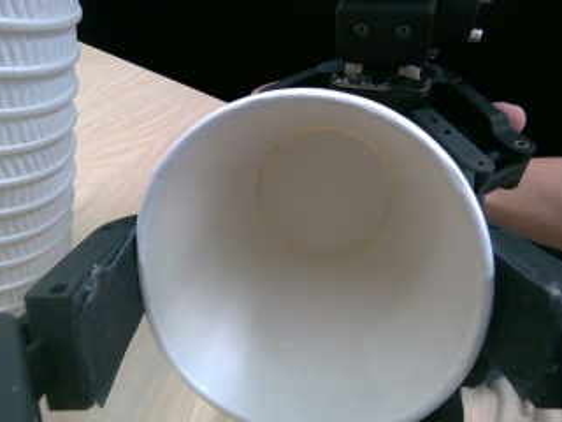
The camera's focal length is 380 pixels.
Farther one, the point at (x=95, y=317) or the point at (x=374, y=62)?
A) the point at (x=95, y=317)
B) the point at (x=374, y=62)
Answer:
B
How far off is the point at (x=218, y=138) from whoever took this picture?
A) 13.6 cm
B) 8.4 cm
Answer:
B
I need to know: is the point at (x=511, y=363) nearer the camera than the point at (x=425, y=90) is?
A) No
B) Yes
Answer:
B
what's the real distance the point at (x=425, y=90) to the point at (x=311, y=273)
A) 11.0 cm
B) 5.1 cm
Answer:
A
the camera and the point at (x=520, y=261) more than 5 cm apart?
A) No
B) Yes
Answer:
B
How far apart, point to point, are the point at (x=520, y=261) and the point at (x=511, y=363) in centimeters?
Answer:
2.0 cm
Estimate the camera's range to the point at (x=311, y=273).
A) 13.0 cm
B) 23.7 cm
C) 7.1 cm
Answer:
A
